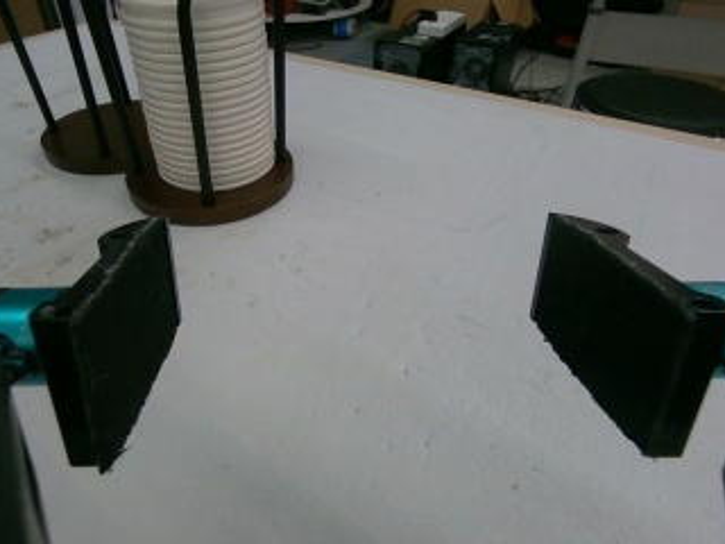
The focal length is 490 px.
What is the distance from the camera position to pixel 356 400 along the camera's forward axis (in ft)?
0.643

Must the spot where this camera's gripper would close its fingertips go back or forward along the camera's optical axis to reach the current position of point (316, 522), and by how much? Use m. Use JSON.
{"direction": "forward", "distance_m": 0.046}

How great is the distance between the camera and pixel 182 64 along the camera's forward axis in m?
0.238

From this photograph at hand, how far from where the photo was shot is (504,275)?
0.850ft

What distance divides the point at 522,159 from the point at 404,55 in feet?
4.502

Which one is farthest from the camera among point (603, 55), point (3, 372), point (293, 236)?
point (603, 55)

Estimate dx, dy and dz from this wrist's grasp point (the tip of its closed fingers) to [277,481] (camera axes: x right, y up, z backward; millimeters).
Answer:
(-28, -66, -55)

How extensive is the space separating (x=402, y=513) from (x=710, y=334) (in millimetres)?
123

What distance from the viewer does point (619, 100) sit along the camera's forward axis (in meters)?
1.030

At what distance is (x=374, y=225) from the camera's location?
0.288 meters

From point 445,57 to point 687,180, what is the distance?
1.511 m

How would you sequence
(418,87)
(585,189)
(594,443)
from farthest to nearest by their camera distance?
(418,87) > (585,189) > (594,443)

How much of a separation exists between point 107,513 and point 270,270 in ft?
0.432

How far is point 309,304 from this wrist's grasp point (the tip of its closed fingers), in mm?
125

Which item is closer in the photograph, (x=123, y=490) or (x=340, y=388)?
(x=123, y=490)

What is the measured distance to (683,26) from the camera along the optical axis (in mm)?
1682

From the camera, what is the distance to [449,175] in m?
0.336

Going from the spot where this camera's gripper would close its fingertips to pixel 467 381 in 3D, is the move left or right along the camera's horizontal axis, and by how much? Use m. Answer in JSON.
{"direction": "right", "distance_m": 0.044}

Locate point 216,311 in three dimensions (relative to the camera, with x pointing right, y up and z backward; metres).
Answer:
(-0.069, -0.019, -0.228)

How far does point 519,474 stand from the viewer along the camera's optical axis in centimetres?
17.7

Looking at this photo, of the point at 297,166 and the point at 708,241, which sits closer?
the point at 708,241

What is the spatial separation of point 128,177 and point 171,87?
0.079m

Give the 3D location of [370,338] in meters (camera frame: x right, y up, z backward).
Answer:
(0.003, -0.030, -0.221)

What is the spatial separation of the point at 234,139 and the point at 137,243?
0.202 m

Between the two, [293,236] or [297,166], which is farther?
[297,166]

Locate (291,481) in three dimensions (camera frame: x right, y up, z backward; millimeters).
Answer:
(-25, -73, -168)

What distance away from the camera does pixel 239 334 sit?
218 mm
